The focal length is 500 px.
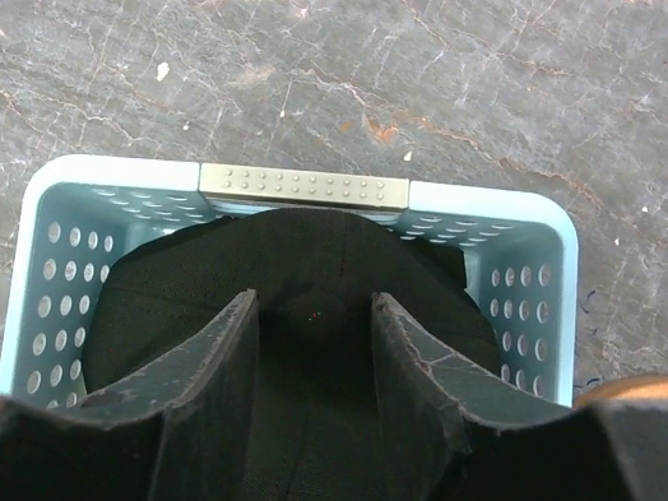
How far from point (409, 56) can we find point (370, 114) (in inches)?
1.57

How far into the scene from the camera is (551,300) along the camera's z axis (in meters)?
0.193

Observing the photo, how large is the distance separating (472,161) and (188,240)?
16.2 cm

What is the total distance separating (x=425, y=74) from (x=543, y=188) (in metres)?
0.090

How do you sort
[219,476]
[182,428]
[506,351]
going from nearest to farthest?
[182,428] → [219,476] → [506,351]

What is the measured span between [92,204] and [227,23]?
13.5cm

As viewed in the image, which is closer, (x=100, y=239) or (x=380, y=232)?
(x=380, y=232)

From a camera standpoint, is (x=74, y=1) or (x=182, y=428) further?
(x=74, y=1)

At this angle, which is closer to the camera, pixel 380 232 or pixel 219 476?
pixel 219 476

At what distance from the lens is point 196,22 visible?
0.276m

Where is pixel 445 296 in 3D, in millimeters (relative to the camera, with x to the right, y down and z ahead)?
(41, 17, 186)

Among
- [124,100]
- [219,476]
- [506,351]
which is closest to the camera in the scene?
[219,476]

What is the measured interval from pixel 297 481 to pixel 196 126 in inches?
7.45

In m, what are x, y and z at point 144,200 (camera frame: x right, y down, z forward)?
(-0.079, -0.021, 0.205)

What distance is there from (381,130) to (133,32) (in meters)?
0.149

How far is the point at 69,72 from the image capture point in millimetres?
271

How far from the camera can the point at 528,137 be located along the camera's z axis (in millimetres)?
277

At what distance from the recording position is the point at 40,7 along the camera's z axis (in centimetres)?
27.4

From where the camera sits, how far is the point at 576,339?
0.269 m

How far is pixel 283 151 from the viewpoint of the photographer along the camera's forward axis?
0.272 m

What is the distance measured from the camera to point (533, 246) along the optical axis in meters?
0.208

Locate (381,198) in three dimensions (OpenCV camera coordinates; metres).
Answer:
(0.018, -0.019, 0.186)

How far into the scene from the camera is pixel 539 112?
27.8 centimetres
